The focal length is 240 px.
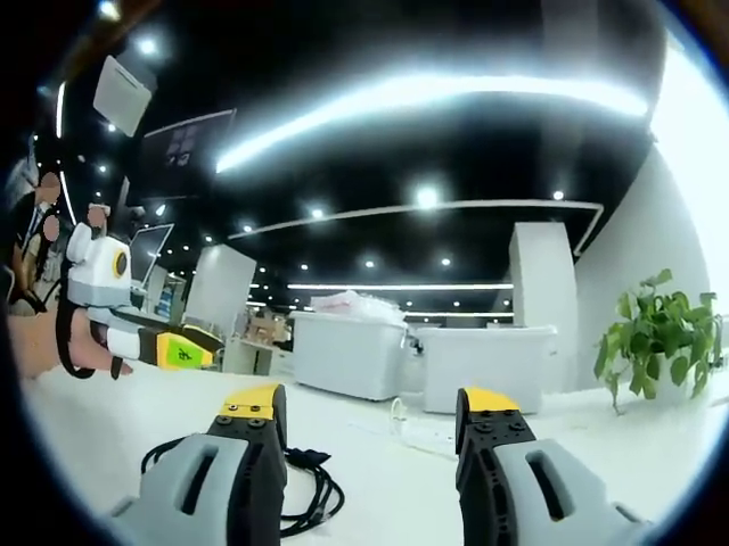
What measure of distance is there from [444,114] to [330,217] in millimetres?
2180

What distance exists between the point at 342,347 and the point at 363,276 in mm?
4842

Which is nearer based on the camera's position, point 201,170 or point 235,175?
point 201,170

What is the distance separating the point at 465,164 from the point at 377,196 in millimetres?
1266

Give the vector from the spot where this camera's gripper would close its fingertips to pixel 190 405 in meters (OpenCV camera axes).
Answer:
(-0.336, 0.175, 0.149)

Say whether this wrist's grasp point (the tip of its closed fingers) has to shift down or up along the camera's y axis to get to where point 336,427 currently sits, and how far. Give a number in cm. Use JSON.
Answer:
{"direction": "down", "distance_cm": 24.4}

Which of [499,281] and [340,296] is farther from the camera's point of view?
[499,281]

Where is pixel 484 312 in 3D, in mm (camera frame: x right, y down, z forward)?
(2438, 885, 5063)

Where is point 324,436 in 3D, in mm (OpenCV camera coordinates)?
(-90, 275, 333)

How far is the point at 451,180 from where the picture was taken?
2.677 metres

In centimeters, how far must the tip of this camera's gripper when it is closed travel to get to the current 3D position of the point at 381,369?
62.9

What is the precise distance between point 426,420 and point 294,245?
15.684 feet

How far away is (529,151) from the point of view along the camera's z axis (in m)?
1.969

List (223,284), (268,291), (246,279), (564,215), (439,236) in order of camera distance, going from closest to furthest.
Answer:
(564,215) → (439,236) → (223,284) → (246,279) → (268,291)

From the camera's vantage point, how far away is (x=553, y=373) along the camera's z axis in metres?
1.926

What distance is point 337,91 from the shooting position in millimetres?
1701

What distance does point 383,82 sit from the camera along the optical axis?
159.4 cm

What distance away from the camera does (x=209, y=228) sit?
433.9cm

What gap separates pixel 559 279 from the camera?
225.9 centimetres

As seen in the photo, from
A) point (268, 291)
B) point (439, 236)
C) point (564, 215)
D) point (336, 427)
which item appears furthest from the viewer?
point (268, 291)

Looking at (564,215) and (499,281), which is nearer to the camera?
(564,215)

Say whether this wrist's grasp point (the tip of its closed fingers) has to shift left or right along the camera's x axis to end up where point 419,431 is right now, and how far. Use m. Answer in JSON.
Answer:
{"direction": "right", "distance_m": 0.074}

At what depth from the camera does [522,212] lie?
2.901 m

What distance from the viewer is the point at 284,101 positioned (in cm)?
178.1

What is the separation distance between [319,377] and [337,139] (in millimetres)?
2455

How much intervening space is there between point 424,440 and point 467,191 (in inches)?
116.93

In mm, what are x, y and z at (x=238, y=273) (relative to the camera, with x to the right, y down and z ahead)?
(-3125, 5, 4808)
